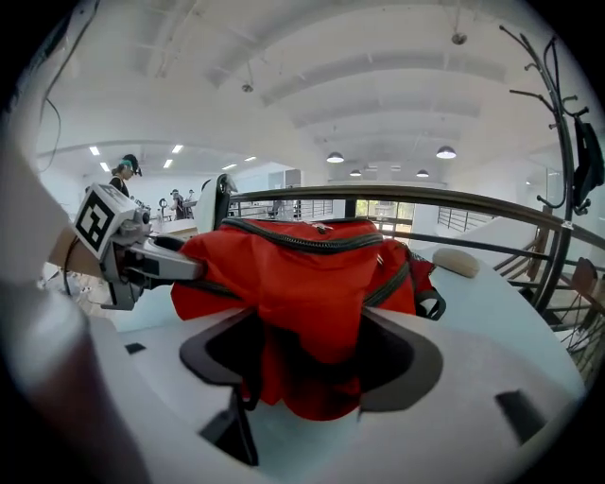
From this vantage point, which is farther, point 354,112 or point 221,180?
point 354,112

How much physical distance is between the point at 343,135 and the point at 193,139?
15.888ft

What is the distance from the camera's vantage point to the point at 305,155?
5.38m

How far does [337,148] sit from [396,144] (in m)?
2.43

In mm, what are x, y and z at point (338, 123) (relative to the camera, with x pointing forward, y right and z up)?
(3909, 1181, 3812)

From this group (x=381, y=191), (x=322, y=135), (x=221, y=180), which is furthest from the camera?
(x=322, y=135)

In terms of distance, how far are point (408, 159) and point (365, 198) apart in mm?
6961

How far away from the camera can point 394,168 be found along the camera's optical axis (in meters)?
5.30

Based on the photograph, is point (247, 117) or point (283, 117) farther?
point (283, 117)

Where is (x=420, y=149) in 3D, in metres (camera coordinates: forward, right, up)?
(4.111, 4.560, 3.464)

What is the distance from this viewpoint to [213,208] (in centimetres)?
91.3

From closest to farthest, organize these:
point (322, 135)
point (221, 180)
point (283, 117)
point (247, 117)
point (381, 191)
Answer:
1. point (381, 191)
2. point (221, 180)
3. point (247, 117)
4. point (283, 117)
5. point (322, 135)

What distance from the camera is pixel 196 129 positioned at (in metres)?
2.17

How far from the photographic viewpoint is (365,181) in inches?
270.20

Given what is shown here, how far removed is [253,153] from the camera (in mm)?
3675

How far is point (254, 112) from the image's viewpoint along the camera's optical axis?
301.2 centimetres

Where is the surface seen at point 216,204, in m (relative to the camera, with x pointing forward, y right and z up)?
(0.935, -0.626, 0.247)

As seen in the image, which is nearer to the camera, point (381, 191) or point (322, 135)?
point (381, 191)

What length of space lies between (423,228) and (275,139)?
7713 millimetres

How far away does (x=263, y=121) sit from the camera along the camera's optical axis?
3.34 meters

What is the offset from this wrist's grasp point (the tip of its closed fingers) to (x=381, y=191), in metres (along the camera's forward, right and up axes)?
(0.534, 0.395, 0.287)

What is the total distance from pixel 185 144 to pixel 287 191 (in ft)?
10.24

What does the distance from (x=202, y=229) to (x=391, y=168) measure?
6987 millimetres

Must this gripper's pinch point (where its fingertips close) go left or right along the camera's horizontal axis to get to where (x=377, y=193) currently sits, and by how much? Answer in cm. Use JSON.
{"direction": "right", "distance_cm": 38.0}

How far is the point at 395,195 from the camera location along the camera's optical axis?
608 millimetres

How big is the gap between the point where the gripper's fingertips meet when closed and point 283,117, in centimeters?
532.3
